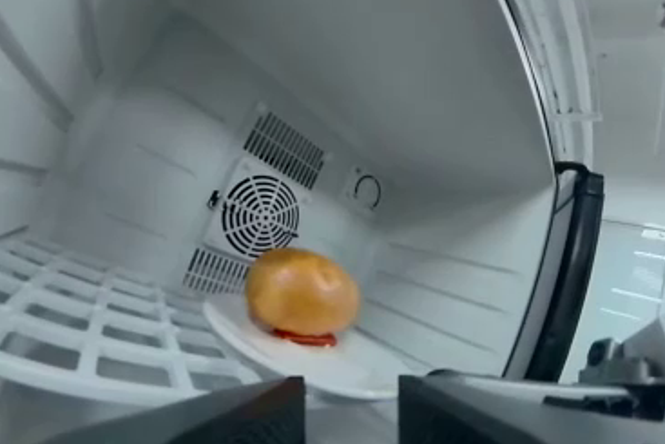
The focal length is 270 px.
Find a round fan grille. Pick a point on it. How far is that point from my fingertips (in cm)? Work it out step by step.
Where the fingertips would meet: at (376, 370), depth ≈ 11.0 cm
Round fan grille: at (261, 214), depth ≈ 25.5 cm
Ahead = object depth − fingertip depth = 25.5 − 11.0 = 14.5 cm
Right of the fingertips ≈ -10.0 cm
Down from the fingertips ≈ -8.3 cm
Total distance = √(ahead² + right² + down²) = √(14.5² + (-10.0)² + (-8.3)²) = 19.5 cm
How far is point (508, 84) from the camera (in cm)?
16.5
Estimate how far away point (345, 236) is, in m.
0.34
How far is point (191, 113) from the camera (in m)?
0.20
